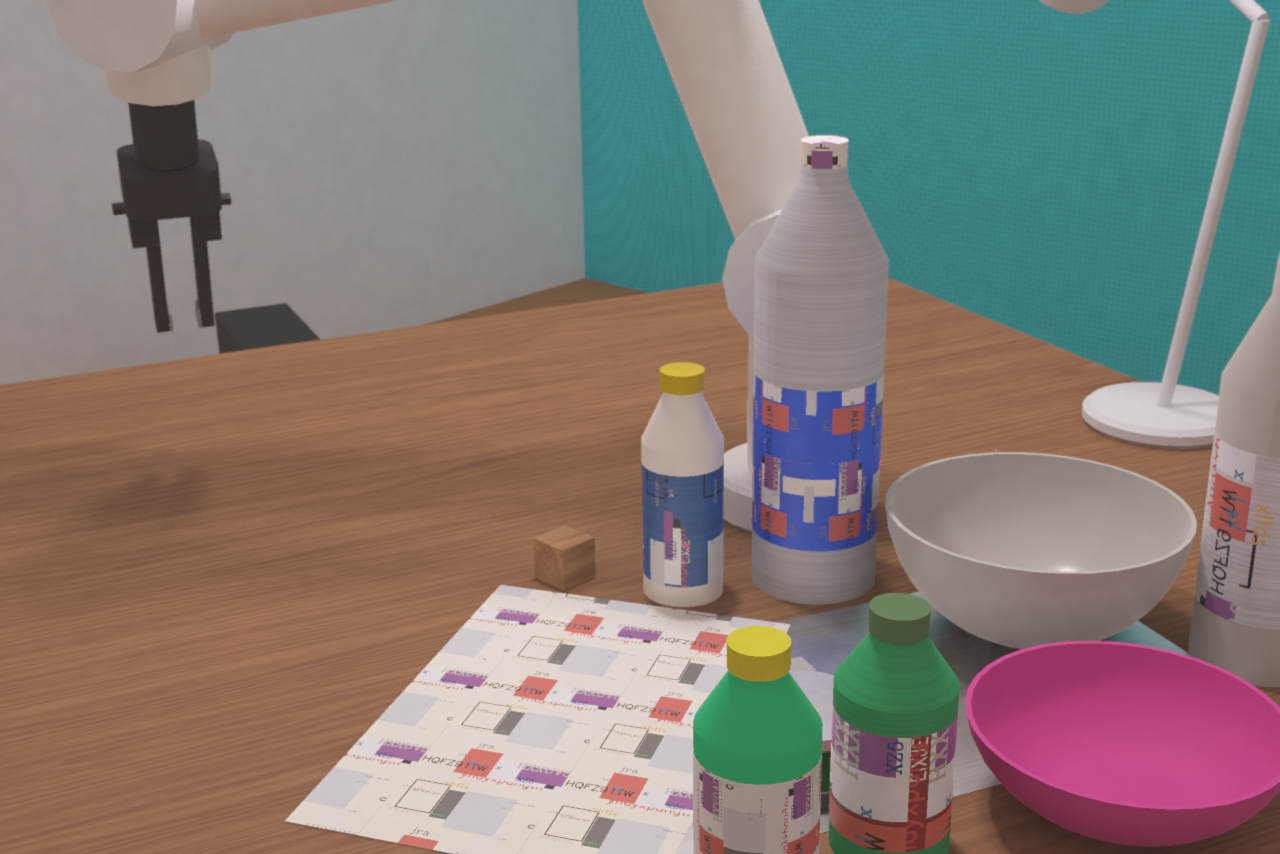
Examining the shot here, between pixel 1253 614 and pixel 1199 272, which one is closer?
pixel 1253 614

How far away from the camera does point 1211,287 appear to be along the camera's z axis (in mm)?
3692

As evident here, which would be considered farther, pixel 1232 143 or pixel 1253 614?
pixel 1232 143

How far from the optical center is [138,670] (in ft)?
3.256

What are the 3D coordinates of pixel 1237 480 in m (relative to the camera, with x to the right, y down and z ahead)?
(0.356, 0.032, 0.922)

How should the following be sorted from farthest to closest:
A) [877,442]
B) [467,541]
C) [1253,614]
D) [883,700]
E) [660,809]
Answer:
[467,541], [877,442], [1253,614], [660,809], [883,700]

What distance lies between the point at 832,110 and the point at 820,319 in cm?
342.0

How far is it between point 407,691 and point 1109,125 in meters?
3.202

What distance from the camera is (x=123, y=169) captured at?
3.852 feet

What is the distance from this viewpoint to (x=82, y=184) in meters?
3.747

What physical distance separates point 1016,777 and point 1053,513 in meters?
0.347

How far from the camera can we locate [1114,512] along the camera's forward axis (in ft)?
3.515

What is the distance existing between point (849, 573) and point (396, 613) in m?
0.312

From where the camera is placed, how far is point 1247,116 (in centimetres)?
352.6

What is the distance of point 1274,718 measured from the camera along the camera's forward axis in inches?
32.66

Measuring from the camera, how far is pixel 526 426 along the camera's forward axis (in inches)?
55.15

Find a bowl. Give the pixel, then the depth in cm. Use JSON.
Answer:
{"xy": [1127, 740], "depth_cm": 88.3}

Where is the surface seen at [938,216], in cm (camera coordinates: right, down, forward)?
(80.0, -56.4, 415.1)
